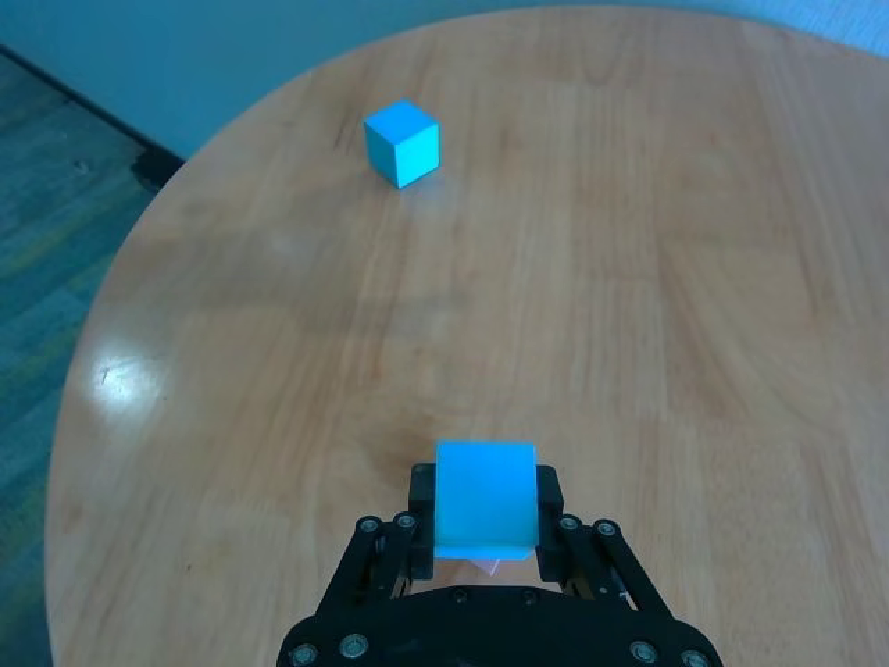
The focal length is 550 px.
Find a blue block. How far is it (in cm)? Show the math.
Location: (399, 132)
Edges: (385, 109), (423, 175)
Apparent size = sqrt((423 - 385)^2 + (175 - 109)^2) = 76 px
Physical size ≈ 4.2 cm
Distance = focal length * physical size / apparent size = 550 * 4.2 / 76 = 30.4 cm
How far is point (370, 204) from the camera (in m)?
0.312
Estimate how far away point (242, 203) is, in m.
0.312
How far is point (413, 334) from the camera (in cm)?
26.6
